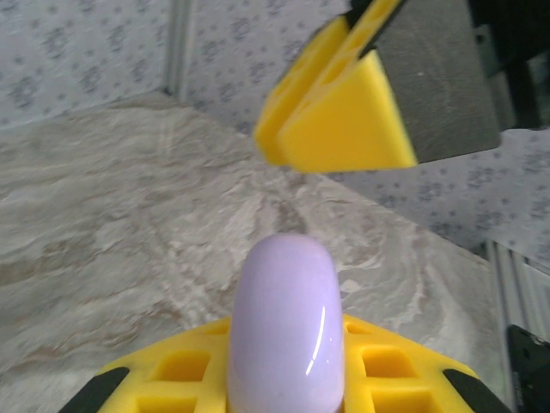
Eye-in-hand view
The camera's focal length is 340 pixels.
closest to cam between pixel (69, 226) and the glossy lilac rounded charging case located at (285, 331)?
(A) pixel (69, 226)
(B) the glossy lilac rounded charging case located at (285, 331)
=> (B)
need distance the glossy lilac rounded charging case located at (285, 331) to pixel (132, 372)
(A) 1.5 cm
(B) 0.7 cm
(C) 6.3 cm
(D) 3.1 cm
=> (D)
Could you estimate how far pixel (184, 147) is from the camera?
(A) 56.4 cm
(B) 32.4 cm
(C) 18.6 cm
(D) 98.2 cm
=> (A)
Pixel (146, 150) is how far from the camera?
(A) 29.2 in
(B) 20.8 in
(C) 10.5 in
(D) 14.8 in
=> (B)
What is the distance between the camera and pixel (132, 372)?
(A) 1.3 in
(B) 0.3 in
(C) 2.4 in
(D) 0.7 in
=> (C)
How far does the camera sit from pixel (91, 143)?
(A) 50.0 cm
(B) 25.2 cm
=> (A)
